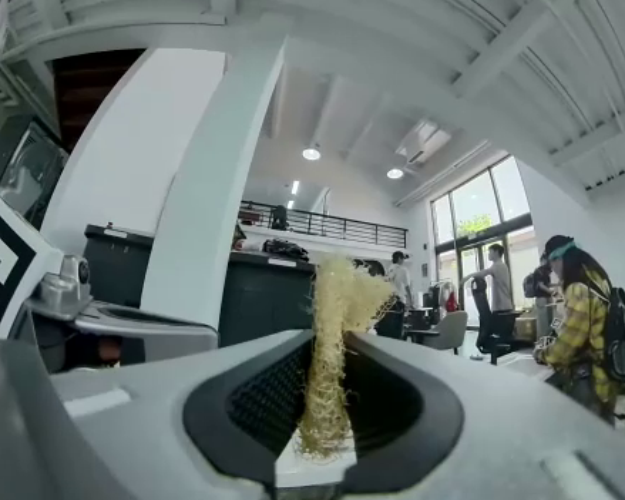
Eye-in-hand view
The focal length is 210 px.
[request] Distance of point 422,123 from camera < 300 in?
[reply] yes
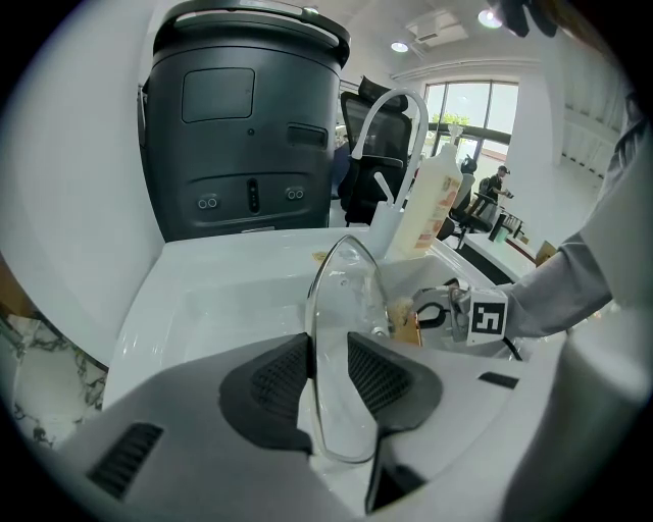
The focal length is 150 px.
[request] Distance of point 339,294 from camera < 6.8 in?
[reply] no
